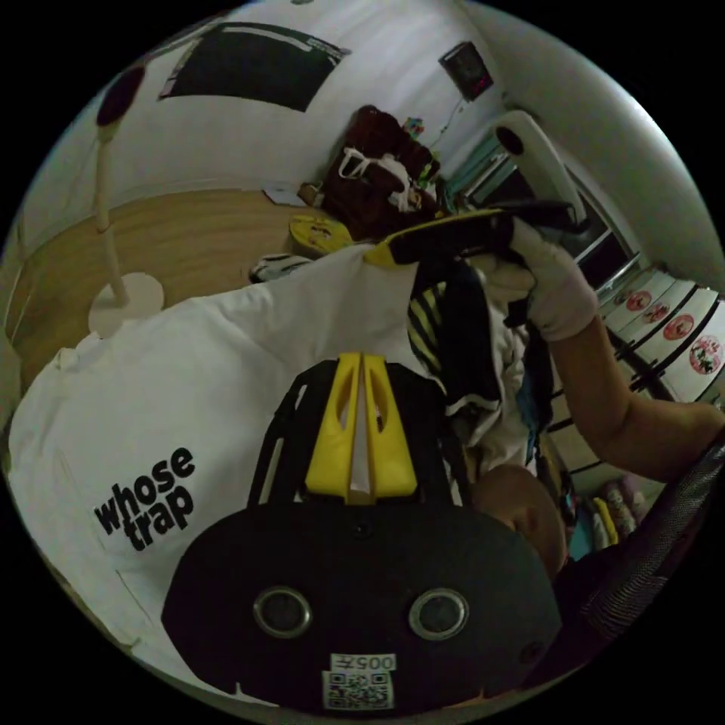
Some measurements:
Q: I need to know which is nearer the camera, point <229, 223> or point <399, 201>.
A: point <229, 223>
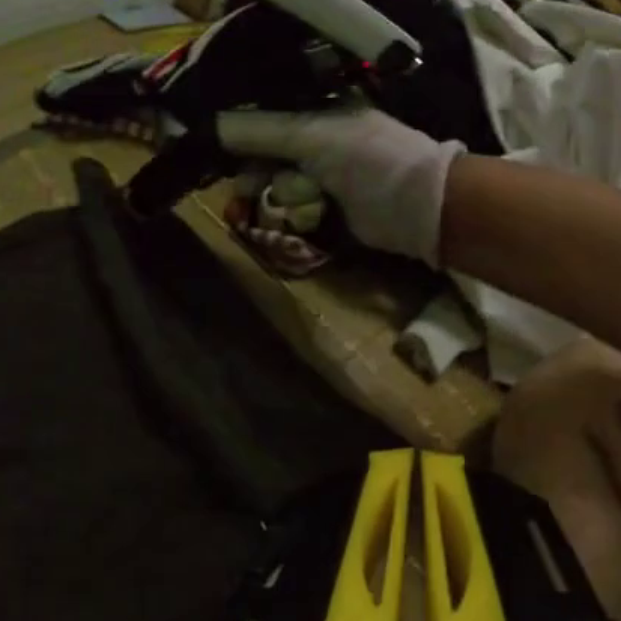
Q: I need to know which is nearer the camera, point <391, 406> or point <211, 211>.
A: point <391, 406>
